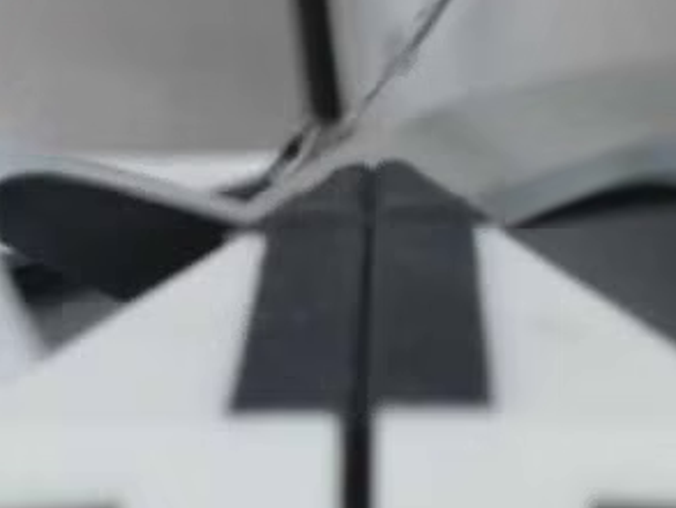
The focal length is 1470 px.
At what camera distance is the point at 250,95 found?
3.047 feet

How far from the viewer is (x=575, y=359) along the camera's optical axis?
78mm

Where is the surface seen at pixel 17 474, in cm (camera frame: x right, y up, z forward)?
(-1.5, -1.0, 6.9)

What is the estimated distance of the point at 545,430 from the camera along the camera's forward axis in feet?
0.235

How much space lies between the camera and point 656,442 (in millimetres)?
70

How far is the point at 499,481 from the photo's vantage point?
0.068m

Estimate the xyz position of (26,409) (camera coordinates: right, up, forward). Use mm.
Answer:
(-16, -8, 74)

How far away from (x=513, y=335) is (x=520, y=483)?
0.56 inches

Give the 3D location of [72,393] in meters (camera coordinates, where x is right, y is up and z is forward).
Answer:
(-0.014, -0.007, 0.076)

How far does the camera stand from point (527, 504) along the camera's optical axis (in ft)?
0.219

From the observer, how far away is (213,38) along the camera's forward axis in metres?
0.908

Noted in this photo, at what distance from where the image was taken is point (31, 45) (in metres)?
0.919

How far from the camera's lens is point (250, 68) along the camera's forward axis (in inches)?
36.11

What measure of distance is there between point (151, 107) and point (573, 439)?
2.901 ft
